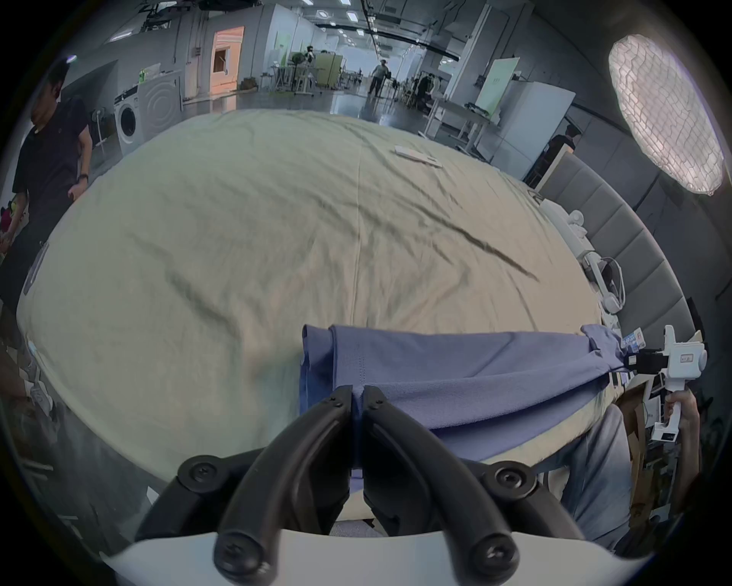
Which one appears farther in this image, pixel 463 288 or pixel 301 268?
pixel 463 288

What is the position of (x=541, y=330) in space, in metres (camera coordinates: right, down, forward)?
(0.304, 0.064, 0.292)

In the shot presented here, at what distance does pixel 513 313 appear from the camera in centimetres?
29.3

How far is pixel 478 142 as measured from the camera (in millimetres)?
3270

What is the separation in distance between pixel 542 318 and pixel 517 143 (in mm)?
3452

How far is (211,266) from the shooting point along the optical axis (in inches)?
8.24

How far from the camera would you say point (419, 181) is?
459mm

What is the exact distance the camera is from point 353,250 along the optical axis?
0.275 meters

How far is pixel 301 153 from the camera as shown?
41.8 centimetres

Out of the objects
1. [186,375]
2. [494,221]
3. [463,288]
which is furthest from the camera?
[494,221]

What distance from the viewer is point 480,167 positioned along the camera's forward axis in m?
0.775

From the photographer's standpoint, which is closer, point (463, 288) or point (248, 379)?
point (248, 379)

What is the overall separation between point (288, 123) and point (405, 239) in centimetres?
63.8

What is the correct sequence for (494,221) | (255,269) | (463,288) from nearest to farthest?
(255,269), (463,288), (494,221)

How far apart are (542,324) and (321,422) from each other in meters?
0.404

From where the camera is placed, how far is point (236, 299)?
19.7 centimetres

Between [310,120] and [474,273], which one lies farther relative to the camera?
[310,120]

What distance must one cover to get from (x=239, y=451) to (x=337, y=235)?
0.268 m

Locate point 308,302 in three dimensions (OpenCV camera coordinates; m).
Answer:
(-0.059, 0.009, 0.218)

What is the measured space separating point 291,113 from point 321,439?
1023 mm

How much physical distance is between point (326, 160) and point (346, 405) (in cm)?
48.5

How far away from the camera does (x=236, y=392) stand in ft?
0.495

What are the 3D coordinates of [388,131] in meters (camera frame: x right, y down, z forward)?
(0.090, -0.649, 0.707)
